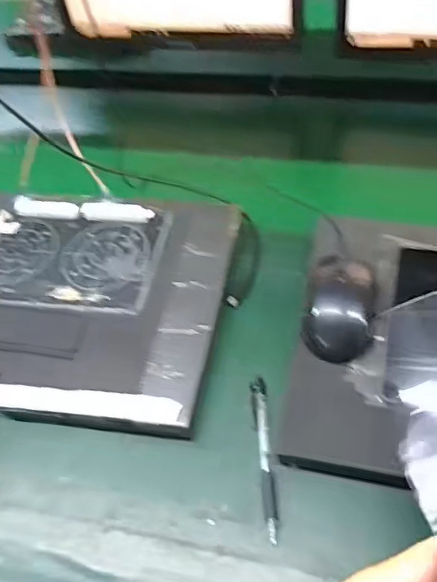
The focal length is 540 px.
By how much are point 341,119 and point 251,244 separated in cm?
33.2

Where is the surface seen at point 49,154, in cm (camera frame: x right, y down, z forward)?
(-19.5, -15.9, 63.7)

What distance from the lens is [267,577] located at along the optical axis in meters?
0.400

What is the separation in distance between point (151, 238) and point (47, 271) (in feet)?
0.368

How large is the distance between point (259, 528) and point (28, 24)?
0.987 m

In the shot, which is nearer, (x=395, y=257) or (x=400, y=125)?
(x=395, y=257)

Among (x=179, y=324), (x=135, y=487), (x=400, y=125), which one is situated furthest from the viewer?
(x=400, y=125)

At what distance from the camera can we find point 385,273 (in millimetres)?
510

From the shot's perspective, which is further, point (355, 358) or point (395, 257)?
point (395, 257)

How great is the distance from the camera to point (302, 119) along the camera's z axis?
31.83 inches

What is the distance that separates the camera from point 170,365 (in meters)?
0.494

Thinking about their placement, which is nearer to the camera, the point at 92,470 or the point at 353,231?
the point at 92,470

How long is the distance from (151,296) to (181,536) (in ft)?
0.712

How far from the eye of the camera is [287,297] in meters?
0.564

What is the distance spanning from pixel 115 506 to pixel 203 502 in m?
0.071

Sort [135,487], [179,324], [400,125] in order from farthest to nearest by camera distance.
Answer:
1. [400,125]
2. [179,324]
3. [135,487]

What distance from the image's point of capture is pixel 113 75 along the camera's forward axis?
825mm

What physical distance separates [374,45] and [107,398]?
0.578m

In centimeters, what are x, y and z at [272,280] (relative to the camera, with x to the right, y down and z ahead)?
(5.8, -1.1, 57.5)

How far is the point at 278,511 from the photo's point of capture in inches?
16.77

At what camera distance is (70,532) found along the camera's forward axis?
1.443ft

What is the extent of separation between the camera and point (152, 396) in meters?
0.481

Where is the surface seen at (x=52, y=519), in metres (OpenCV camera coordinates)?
(-0.131, 0.182, 0.449)
